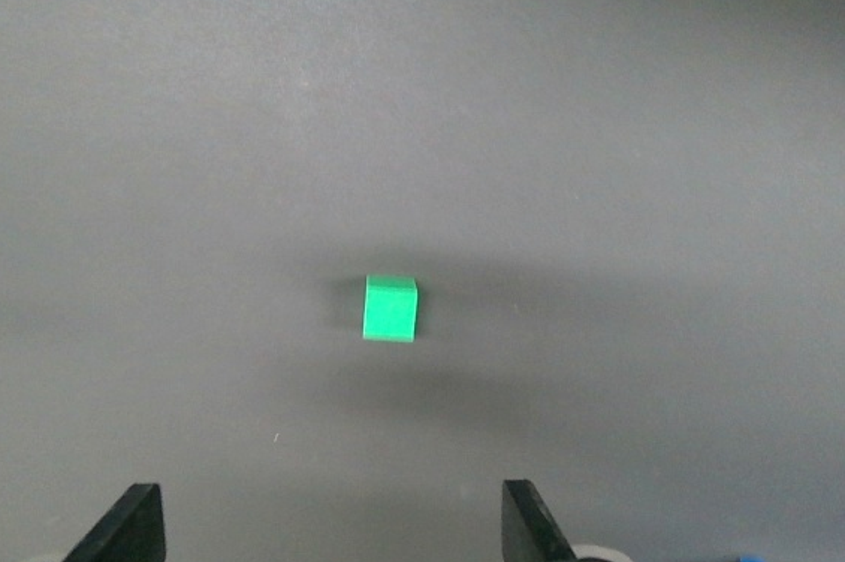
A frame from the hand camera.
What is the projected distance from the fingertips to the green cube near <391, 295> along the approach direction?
9.3 in.
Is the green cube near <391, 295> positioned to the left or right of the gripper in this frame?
Right.
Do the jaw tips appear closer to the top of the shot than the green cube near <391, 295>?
No.
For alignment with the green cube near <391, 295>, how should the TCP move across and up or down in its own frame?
0.9 in to the right / 1.8 in up.
